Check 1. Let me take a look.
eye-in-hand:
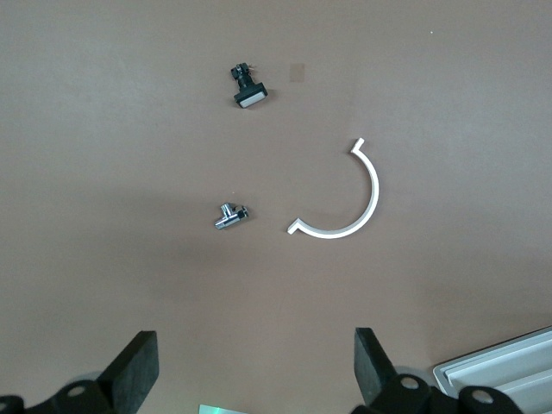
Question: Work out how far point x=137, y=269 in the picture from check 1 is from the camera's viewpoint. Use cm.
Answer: 62.2 cm

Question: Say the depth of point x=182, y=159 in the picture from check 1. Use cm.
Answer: 58.3 cm

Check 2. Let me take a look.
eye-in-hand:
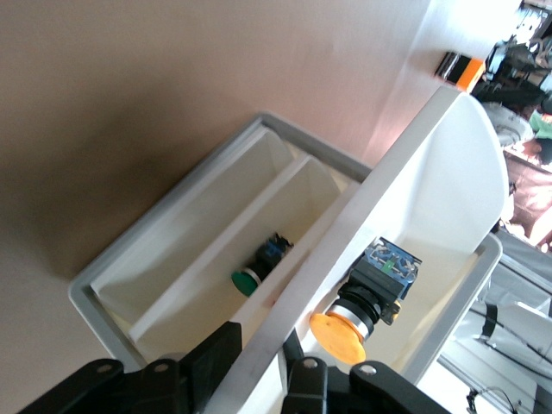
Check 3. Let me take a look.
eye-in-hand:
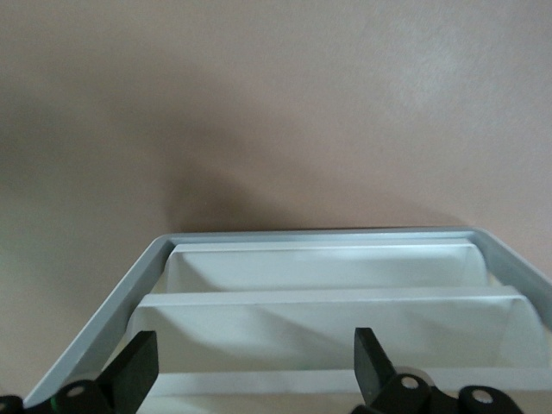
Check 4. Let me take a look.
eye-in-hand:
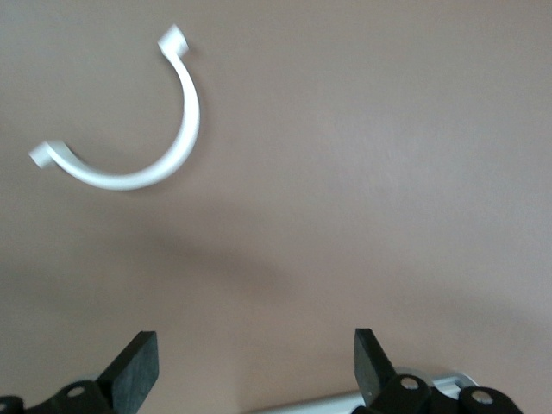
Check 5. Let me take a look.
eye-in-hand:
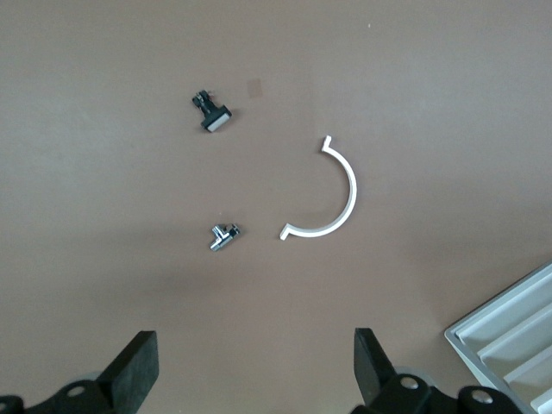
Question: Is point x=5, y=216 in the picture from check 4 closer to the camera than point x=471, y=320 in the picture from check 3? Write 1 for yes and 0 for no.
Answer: 0

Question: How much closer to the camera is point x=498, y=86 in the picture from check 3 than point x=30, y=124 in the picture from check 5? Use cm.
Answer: 33.8 cm

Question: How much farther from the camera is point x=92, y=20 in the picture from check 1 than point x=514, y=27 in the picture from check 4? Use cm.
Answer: 20.3 cm

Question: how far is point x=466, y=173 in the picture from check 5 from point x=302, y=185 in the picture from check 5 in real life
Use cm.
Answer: 29.3 cm

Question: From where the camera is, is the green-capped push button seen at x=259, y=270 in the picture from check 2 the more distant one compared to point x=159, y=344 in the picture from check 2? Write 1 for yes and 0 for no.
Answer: 1

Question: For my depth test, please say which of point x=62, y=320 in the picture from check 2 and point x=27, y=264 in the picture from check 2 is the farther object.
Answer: Point x=62, y=320 in the picture from check 2

